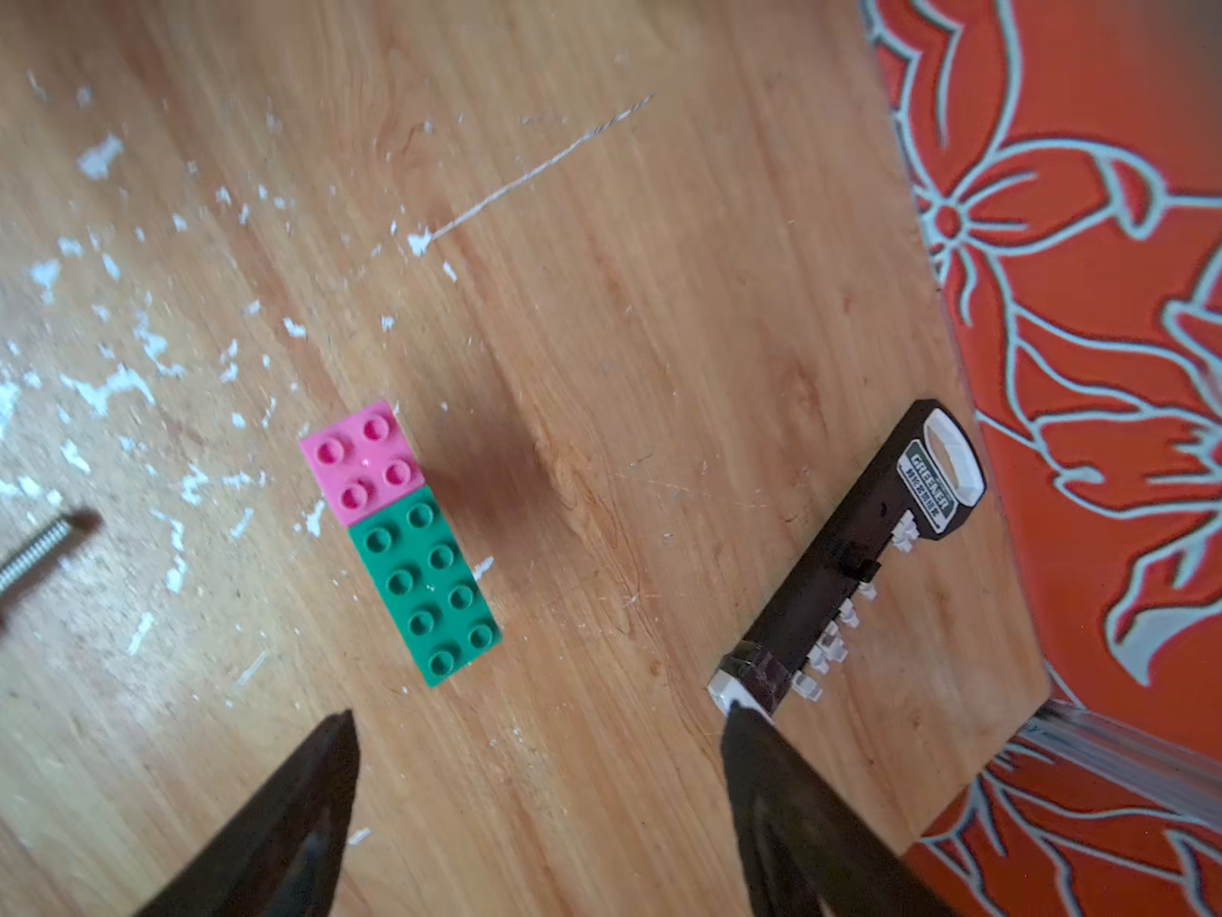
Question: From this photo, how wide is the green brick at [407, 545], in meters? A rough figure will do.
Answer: Best guess: 0.03 meters.

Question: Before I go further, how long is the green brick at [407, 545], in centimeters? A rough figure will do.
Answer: 6 centimeters or so.

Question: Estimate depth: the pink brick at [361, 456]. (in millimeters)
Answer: About 178 millimeters.

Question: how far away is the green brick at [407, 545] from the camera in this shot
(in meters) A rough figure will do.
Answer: Approximately 0.18 meters.

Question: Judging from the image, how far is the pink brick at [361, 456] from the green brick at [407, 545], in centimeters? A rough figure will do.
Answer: Estimated: 3 centimeters.

